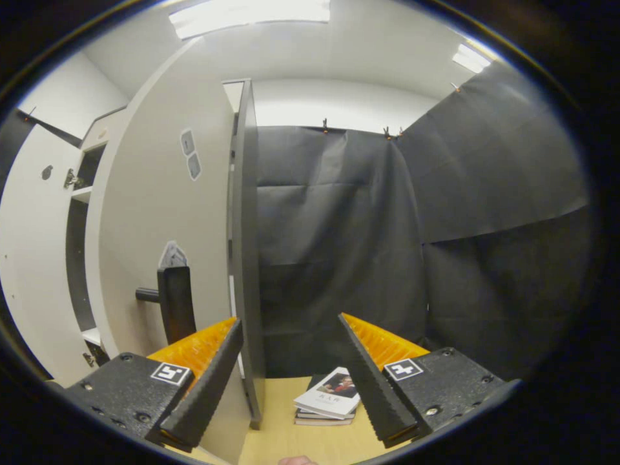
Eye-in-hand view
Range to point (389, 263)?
approx. 907 millimeters

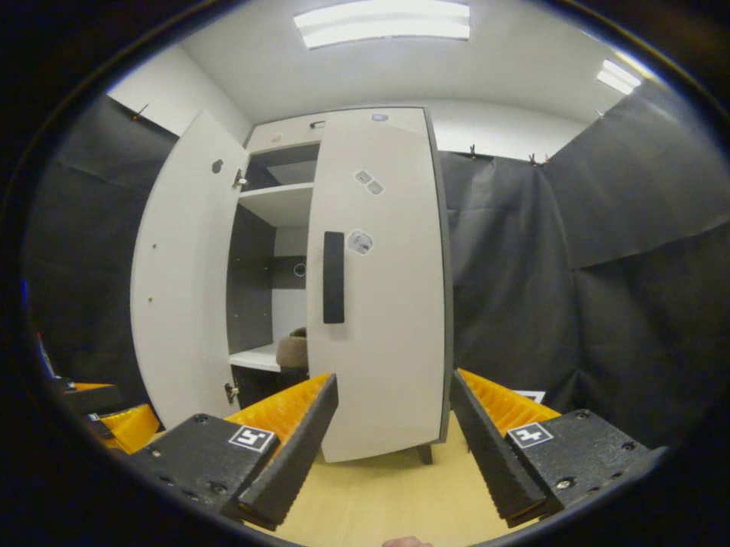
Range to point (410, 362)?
approx. 417 millimeters

